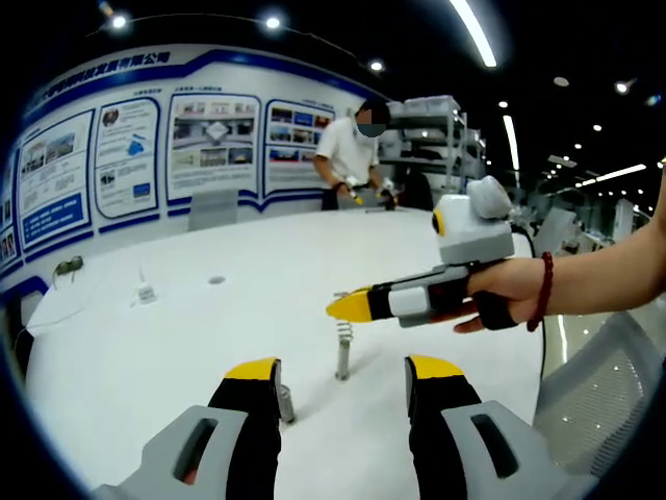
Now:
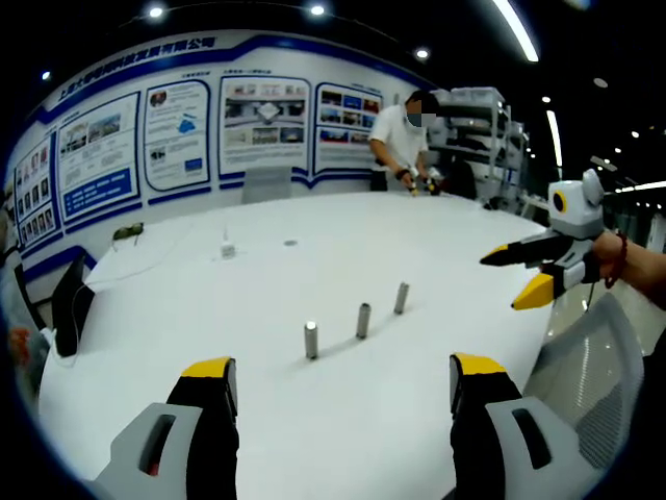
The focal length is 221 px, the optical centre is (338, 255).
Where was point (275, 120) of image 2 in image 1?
[223, 140]
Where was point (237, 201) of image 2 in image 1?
[184, 229]
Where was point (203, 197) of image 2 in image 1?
[151, 225]
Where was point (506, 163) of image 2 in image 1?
[462, 171]
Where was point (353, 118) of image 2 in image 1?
[303, 135]
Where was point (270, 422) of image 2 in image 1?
out of view
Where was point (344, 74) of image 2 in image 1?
[296, 90]
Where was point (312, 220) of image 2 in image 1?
[248, 249]
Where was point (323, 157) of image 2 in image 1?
[272, 178]
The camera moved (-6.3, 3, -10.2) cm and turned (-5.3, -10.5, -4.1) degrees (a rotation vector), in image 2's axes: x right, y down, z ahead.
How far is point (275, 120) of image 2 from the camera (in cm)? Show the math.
Match in image 1: (223, 140)
Lens distortion: too large to triangulate
Depth ~ 186.6 cm
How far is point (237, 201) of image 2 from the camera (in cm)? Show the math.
Match in image 1: (184, 229)
Lens distortion: too large to triangulate
Depth ~ 203.9 cm
